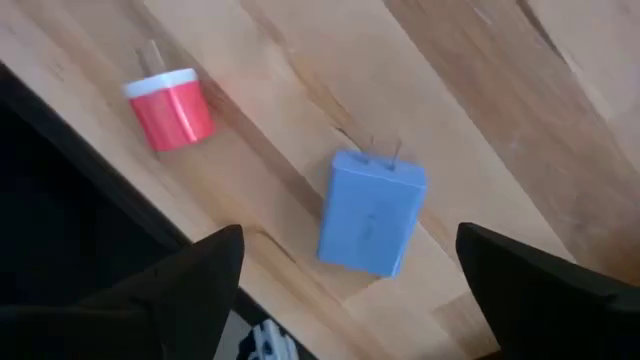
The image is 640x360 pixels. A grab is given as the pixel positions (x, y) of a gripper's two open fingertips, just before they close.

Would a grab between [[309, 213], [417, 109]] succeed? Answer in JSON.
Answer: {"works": false, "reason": "slips"}

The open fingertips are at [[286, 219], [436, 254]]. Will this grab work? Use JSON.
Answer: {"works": true}

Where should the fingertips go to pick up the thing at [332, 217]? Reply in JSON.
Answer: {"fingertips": [[309, 191], [429, 217]]}

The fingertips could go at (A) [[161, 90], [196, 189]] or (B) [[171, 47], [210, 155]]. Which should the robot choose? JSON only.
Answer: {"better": "B", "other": "finger_hits_object"}

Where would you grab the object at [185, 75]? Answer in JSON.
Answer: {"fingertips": [[157, 37], [206, 166]]}

